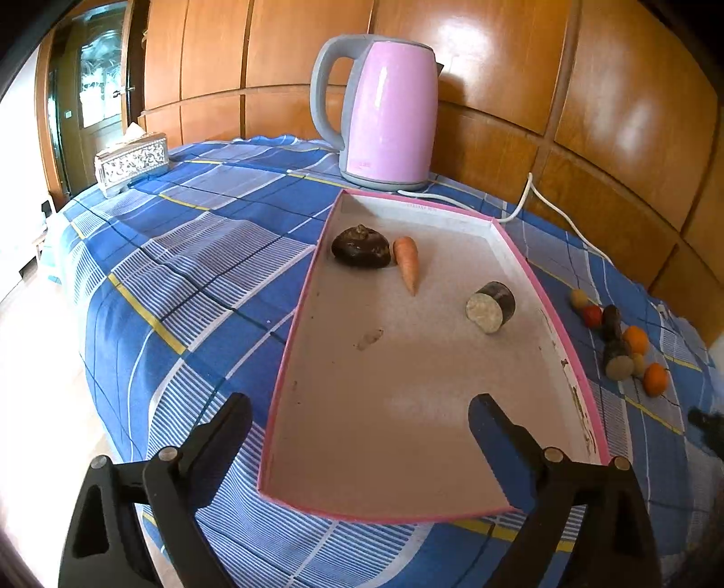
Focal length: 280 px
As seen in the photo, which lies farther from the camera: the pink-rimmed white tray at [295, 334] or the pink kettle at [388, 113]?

The pink kettle

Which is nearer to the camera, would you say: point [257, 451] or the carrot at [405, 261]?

Point [257, 451]

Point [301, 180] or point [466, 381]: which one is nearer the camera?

Point [466, 381]

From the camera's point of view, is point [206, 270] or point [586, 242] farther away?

Point [586, 242]

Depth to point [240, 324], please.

~0.177 m

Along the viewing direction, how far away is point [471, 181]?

~0.483 m

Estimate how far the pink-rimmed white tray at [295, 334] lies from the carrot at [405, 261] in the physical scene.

~0.123 m

